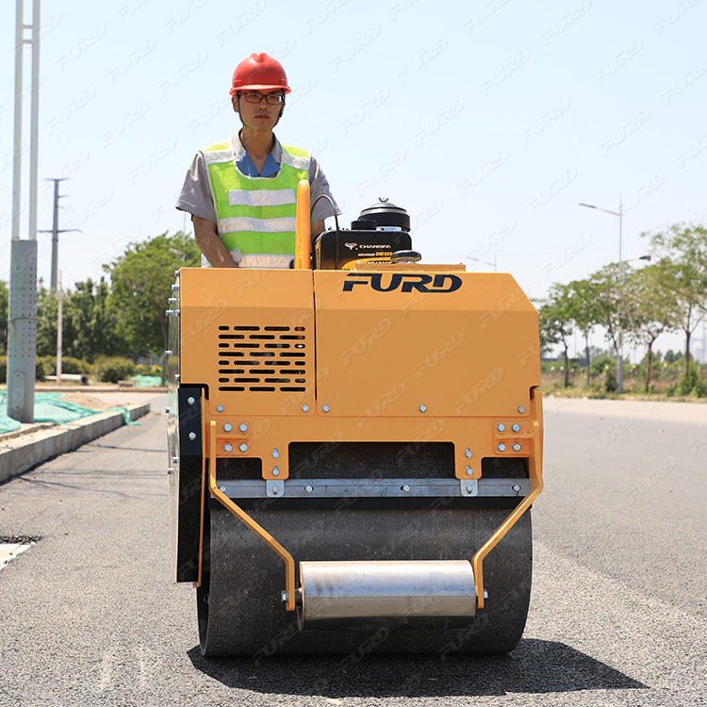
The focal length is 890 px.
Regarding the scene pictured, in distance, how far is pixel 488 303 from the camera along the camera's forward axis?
11.5 feet

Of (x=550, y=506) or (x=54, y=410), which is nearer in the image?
(x=550, y=506)

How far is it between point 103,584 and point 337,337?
2496 mm

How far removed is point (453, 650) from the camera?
366cm

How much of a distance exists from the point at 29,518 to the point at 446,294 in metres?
4.81

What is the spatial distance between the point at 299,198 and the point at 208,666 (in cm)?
206

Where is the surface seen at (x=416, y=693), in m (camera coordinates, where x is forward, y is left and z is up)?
(3.26, -0.23, -1.24)

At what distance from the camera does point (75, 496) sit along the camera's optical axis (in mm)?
8320

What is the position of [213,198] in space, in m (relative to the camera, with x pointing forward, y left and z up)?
(4.48, 0.70, 0.78)

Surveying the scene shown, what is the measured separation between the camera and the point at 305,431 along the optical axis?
3.38 meters

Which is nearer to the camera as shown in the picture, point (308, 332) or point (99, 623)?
point (308, 332)

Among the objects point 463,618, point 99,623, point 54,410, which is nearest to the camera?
point 463,618

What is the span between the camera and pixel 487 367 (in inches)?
137

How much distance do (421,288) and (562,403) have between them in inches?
1314

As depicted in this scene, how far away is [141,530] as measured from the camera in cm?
670

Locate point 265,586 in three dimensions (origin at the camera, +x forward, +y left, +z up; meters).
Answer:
(3.39, 0.33, -0.89)

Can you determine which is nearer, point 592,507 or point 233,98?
point 233,98

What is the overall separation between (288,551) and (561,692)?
1141 millimetres

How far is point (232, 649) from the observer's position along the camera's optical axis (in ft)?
11.6

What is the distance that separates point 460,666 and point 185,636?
4.16ft

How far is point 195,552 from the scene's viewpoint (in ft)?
11.3

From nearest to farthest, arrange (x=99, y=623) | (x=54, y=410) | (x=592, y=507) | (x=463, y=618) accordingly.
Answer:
(x=463, y=618) < (x=99, y=623) < (x=592, y=507) < (x=54, y=410)

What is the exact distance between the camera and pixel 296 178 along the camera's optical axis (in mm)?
4551
